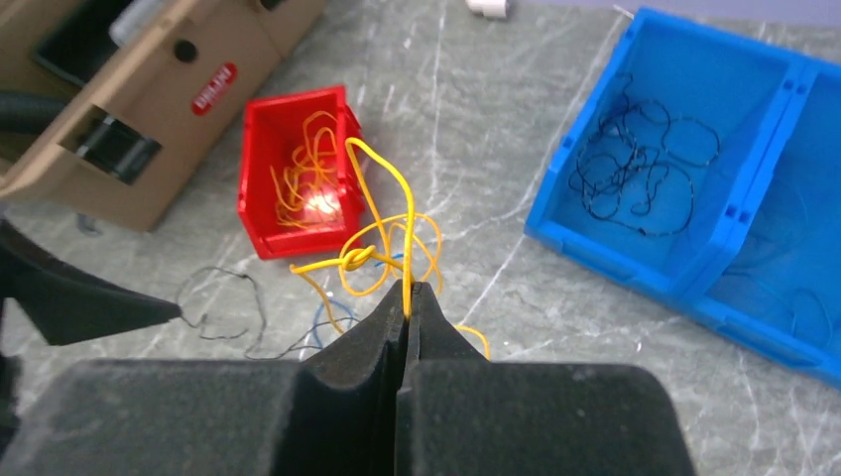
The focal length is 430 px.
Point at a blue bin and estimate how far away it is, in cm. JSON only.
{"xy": [638, 210], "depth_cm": 46.2}
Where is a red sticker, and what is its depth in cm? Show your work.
Location: (223, 78)
Endpoints: (195, 113), (234, 65)
Apparent size = sqrt((234 - 195)^2 + (113 - 65)^2) = 62 px
True size: about 7.8 cm
Depth = focal length * true size / apparent size = 430 * 7.8 / 62 = 54.1 cm
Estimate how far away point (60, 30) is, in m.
0.520
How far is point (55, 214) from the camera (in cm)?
59.0
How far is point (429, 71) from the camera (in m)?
0.571
